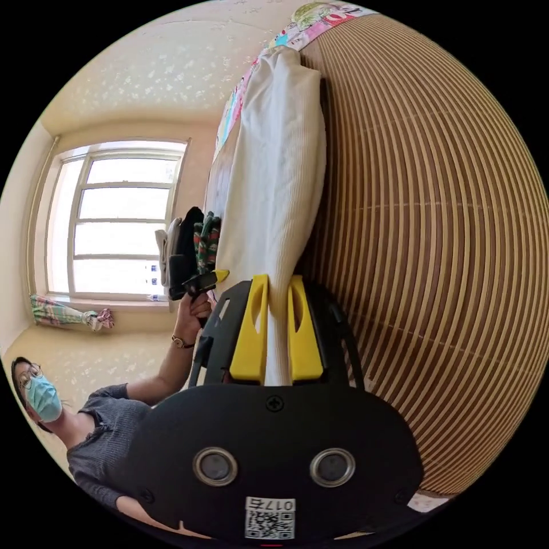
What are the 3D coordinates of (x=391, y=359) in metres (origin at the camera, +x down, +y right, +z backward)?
(0.052, 0.077, -0.082)

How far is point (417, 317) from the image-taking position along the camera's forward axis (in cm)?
7.0

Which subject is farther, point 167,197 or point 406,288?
point 167,197

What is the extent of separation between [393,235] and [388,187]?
0.032 metres

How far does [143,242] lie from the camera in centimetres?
146.6

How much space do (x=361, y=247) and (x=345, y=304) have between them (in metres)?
0.045

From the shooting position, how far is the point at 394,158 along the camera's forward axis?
0.226ft

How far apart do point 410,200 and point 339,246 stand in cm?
6.3

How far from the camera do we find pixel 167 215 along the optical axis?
4.945ft

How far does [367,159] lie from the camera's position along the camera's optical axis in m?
0.087

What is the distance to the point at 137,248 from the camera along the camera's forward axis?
144.7cm

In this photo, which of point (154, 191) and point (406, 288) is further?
point (154, 191)

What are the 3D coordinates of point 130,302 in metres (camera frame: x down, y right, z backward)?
(0.257, -1.708, -1.434)

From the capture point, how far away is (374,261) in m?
0.096

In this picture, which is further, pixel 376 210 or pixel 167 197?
pixel 167 197

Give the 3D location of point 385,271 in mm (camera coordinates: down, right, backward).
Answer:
(-6, 70, -89)

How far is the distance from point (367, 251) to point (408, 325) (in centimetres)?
5.6

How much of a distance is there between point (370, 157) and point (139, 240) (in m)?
2.163

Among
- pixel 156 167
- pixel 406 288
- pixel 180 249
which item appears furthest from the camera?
pixel 156 167

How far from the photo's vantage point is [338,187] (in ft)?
0.381

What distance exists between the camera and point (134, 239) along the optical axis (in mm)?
1408

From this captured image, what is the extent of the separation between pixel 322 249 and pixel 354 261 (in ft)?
0.116

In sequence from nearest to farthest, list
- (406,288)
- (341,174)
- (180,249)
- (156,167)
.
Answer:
1. (406,288)
2. (341,174)
3. (180,249)
4. (156,167)
